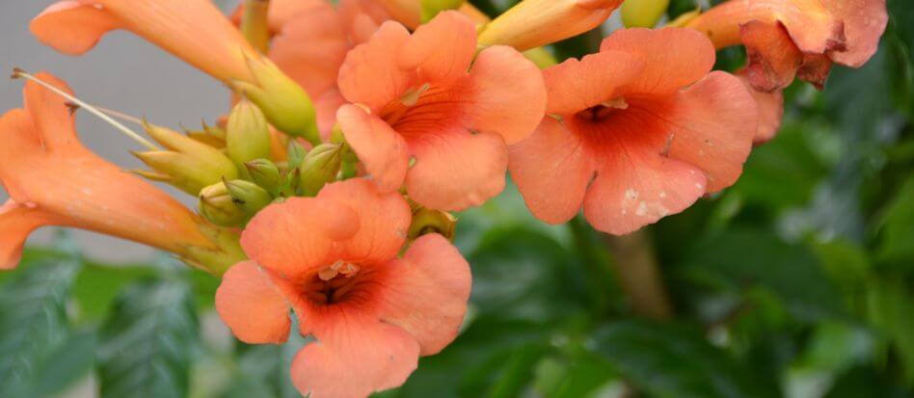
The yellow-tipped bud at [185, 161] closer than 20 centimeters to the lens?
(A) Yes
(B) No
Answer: B
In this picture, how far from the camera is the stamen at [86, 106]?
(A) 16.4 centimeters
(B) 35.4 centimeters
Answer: B
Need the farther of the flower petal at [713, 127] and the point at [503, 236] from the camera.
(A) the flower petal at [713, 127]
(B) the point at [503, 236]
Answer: B
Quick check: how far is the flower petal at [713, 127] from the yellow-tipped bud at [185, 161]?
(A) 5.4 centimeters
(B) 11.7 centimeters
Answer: B
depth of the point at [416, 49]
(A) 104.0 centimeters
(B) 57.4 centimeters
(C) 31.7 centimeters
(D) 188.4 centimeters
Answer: C
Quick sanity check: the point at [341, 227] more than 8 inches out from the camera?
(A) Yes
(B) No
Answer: A
